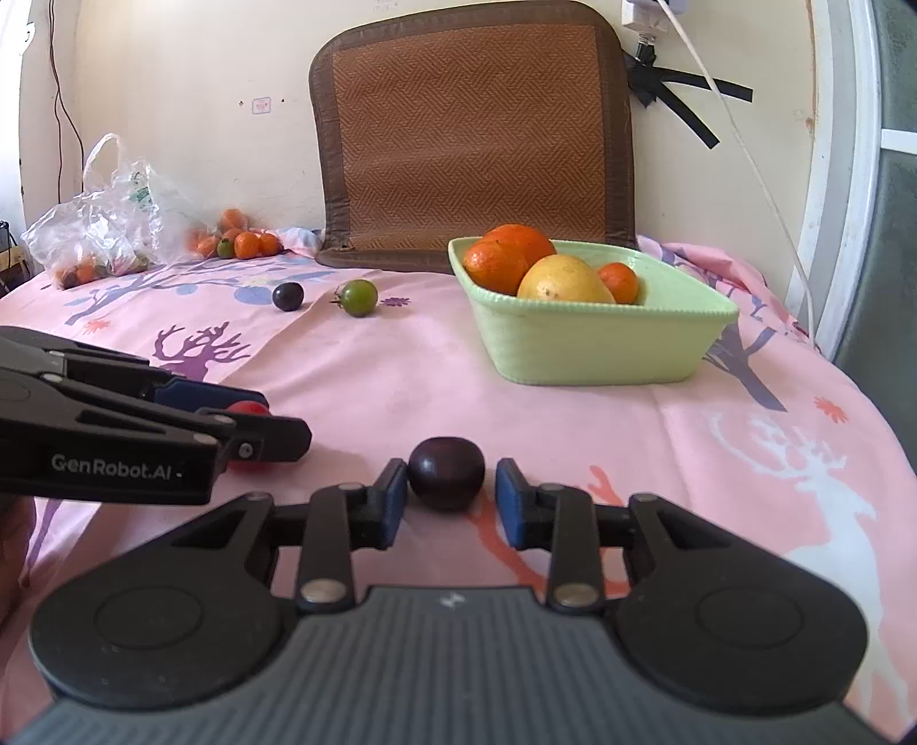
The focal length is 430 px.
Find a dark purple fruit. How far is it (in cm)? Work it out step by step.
Position in the image: (446, 473)
Edges: (446, 436), (446, 512)
Apparent size = 512 - 436 = 76 px
True size ≈ 2.7 cm
Distance from the camera = focal length · true size / apparent size = 430 · 2.7 / 76 = 15.3 cm
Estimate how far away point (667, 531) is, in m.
0.073
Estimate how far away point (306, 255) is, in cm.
51.9
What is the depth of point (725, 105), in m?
0.276
